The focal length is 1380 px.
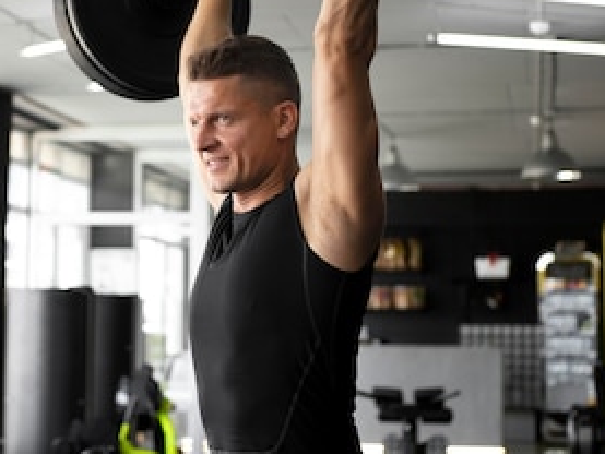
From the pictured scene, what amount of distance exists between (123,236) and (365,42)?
9.65 metres

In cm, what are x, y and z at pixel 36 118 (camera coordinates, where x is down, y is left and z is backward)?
(-78, 193, -986)

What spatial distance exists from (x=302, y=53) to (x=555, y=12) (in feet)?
5.23

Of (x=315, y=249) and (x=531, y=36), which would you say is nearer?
(x=315, y=249)

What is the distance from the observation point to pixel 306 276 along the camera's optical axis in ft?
4.93

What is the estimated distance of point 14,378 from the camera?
7420 millimetres

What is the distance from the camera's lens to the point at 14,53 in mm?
7585

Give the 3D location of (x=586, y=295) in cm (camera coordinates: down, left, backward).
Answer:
(64, -267, -1346)

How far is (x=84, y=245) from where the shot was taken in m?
10.9

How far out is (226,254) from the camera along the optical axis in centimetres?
158

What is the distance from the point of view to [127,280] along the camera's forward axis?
10.9m

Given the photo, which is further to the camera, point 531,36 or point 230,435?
point 531,36

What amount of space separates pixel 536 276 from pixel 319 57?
12287 mm

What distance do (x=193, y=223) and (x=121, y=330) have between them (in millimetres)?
916

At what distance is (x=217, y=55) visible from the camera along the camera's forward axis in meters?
1.58

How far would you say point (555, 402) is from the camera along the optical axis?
13.1 metres

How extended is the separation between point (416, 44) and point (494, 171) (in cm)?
590

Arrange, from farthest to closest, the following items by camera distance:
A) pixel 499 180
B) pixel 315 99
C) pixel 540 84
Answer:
1. pixel 499 180
2. pixel 540 84
3. pixel 315 99

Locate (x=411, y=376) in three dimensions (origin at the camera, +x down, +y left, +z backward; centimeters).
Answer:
(107, -78, -1016)

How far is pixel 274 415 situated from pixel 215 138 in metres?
0.32

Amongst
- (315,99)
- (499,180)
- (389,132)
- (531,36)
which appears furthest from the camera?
(499,180)

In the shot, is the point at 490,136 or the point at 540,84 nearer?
the point at 540,84

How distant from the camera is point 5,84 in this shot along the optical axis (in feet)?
27.8
